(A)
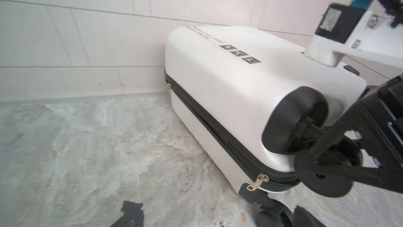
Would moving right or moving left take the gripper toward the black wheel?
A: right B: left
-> A: right
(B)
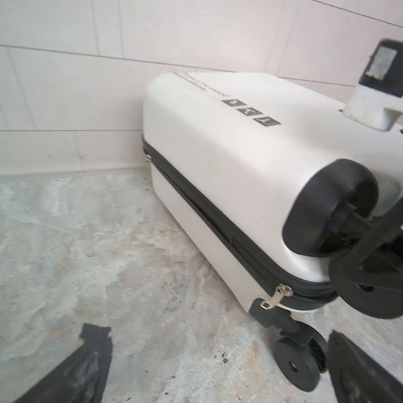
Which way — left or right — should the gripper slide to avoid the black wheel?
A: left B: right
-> A: left
